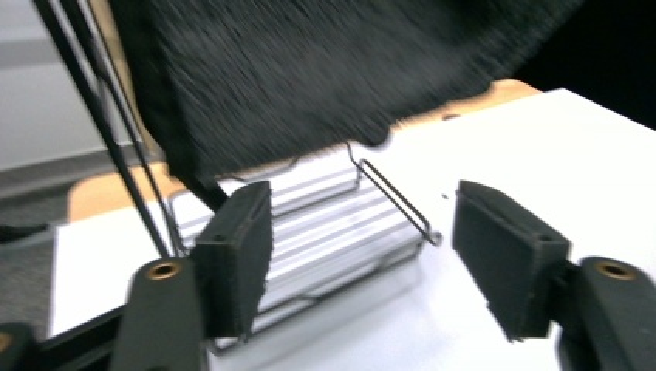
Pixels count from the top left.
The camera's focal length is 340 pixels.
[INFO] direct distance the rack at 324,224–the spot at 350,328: 11.2 centimetres
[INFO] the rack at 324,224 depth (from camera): 35.1 centimetres
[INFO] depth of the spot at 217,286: 6.9 centimetres
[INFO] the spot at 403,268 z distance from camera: 31.5 centimetres
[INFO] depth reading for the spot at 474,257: 9.0 centimetres
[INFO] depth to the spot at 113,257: 31.0 centimetres
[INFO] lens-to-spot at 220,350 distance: 25.2 centimetres
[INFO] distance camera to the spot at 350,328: 27.0 centimetres
